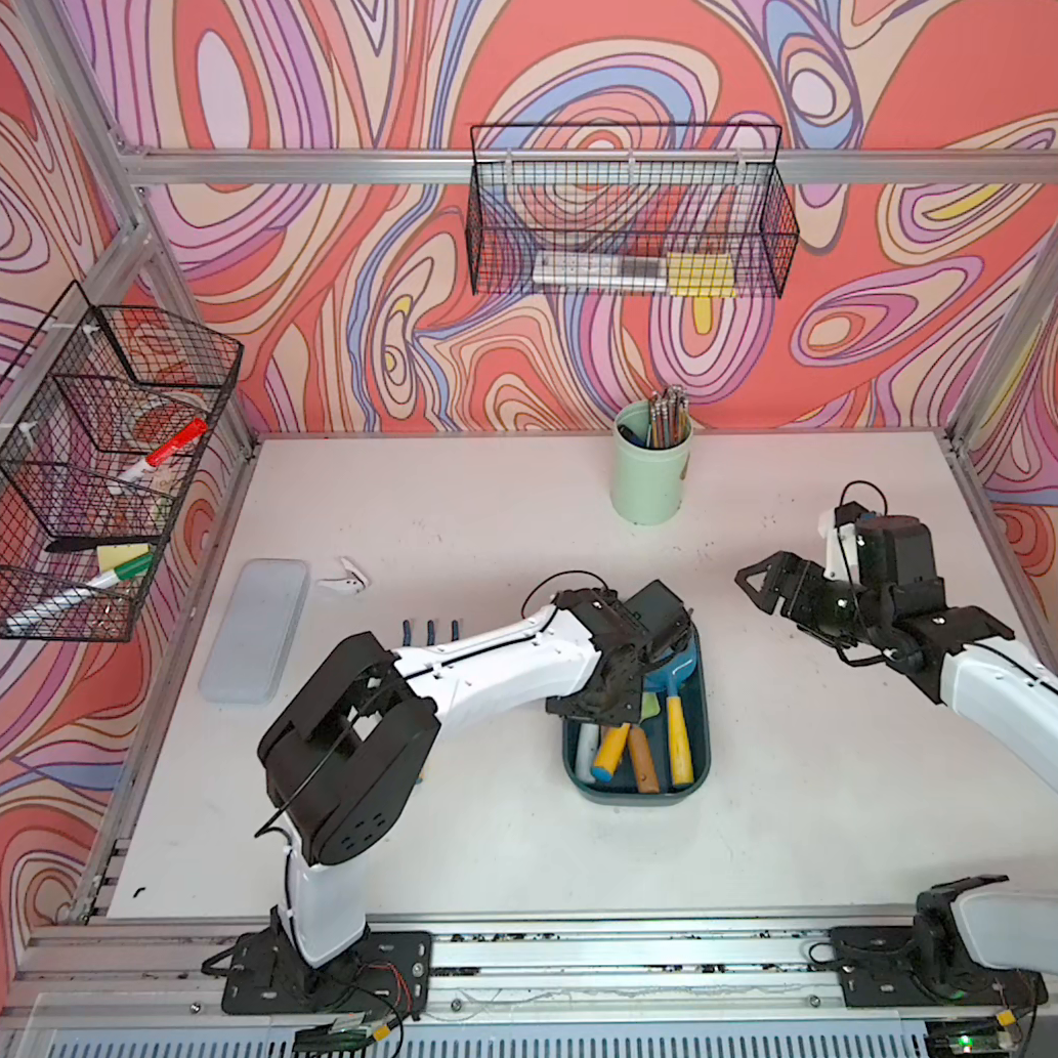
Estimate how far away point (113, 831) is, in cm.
89.1
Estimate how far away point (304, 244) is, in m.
1.010
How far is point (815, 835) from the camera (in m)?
0.842
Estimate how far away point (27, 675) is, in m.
0.785
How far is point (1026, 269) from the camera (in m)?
1.044
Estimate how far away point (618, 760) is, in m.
0.832
